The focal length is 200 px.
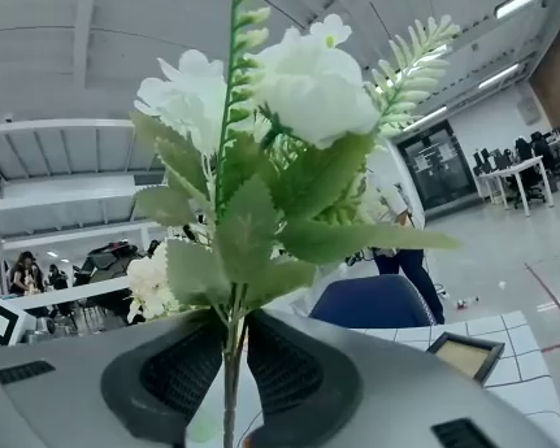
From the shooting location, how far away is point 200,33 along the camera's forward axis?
119.1 centimetres

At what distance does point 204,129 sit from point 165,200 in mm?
42

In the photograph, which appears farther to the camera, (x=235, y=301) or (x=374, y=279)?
(x=374, y=279)

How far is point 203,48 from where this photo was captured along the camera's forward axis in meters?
1.362

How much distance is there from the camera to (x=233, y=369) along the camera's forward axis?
0.320 ft

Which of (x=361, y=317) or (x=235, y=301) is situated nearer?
(x=235, y=301)

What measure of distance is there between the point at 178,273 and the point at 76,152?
4.779 ft

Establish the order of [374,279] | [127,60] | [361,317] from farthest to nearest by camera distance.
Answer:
[127,60] > [374,279] > [361,317]

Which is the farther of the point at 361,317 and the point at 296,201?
the point at 361,317

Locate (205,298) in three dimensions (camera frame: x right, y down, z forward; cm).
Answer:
(-3.4, 3.6, 8.6)

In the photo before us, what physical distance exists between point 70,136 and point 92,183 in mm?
484

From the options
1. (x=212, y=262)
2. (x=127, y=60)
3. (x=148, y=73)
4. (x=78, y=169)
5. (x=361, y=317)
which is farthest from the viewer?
(x=148, y=73)

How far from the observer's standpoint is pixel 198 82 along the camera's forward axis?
3.20 inches

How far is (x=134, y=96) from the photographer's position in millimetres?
1382

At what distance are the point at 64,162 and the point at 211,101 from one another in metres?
1.565

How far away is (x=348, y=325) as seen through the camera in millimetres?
542

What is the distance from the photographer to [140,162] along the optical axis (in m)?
1.211

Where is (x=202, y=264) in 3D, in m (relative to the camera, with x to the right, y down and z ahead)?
(-0.034, 0.019, 0.082)

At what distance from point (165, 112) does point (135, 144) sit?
1.338m

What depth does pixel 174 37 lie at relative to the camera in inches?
43.67

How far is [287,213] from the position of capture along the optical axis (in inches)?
3.52

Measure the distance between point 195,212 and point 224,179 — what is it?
0.073ft

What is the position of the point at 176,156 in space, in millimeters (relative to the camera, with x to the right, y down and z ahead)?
(-50, -34, 84)
